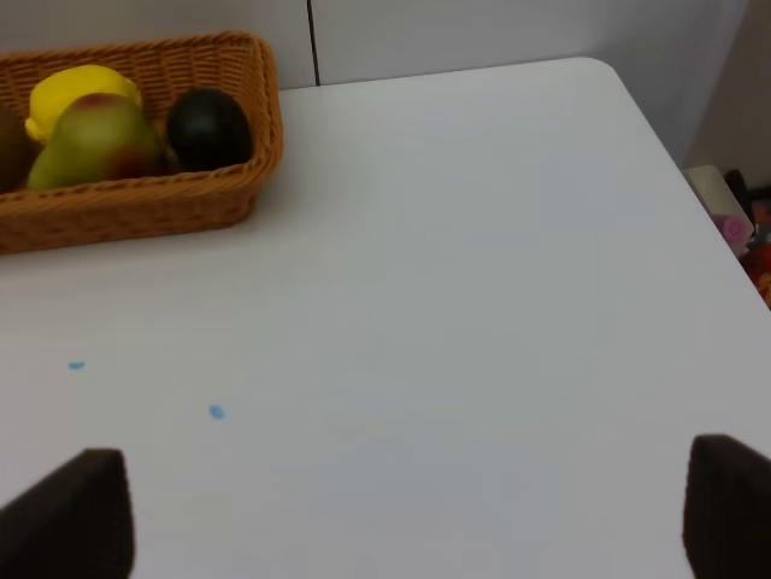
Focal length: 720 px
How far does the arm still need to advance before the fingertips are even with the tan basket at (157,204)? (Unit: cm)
39.7 centimeters.
